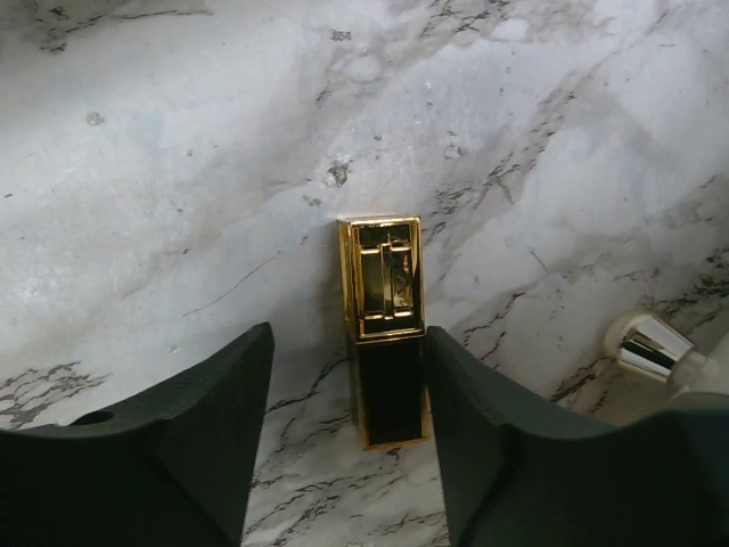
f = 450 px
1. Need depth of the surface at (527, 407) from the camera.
8.0 cm.
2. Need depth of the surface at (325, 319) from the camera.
15.7 cm.
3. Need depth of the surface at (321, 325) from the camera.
15.7 cm.
